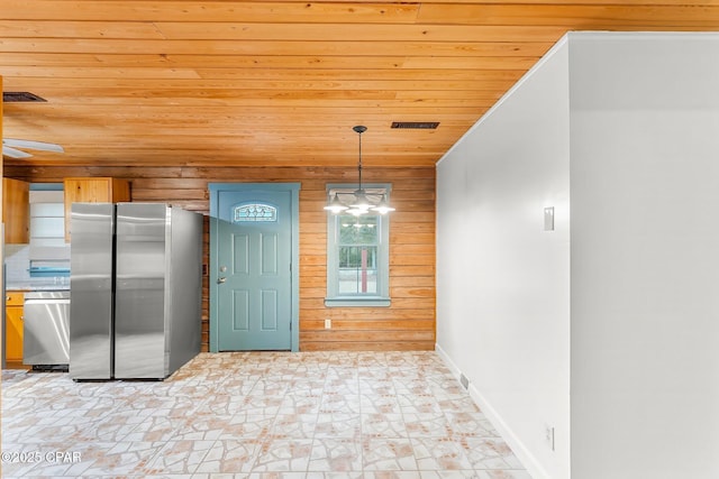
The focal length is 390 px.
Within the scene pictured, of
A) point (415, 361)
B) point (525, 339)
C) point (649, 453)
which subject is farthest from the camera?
point (415, 361)

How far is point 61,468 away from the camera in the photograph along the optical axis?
8.18ft

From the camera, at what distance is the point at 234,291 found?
16.7ft

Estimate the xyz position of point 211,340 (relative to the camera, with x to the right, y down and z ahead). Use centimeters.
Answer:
(-189, 130, 505)

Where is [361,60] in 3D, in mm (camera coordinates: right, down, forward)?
(9, -983, 2158)

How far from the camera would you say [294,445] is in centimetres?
275

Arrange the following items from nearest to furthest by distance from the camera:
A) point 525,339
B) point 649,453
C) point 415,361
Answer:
point 649,453 < point 525,339 < point 415,361

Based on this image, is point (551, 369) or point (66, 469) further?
point (66, 469)

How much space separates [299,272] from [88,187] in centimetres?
272

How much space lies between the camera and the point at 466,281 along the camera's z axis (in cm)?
373

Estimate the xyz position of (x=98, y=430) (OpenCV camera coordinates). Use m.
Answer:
(-1.98, 1.45, 2.99)

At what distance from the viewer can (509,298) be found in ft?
8.87

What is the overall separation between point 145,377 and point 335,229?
267 cm

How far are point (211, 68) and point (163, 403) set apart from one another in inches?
112

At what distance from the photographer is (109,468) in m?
2.49

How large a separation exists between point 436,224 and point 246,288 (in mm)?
2599

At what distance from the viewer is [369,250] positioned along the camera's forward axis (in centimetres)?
523

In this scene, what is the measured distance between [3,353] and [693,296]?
6.10m

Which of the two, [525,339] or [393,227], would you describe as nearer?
[525,339]

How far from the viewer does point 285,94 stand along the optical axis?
267 centimetres

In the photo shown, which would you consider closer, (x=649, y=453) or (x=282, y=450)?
(x=649, y=453)

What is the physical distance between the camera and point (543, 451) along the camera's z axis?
2217 mm

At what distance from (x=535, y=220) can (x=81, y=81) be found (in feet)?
9.49
